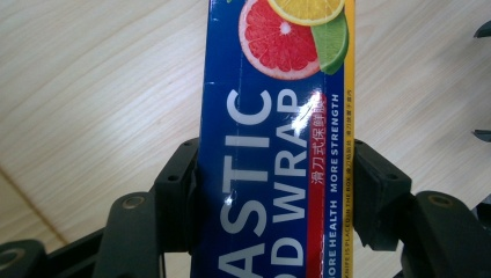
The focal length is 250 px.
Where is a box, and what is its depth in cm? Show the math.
Position in the image: (278, 144)
Edges: (199, 137), (353, 140)
Apparent span = sqrt((353 - 199)^2 + (140 - 137)^2) = 154 px
Physical span ≈ 5.2 cm
Depth = focal length * physical span / apparent span = 250 * 5.2 / 154 = 8.4 cm
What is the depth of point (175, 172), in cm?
7.6
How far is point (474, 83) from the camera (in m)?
0.28
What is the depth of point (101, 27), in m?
0.21
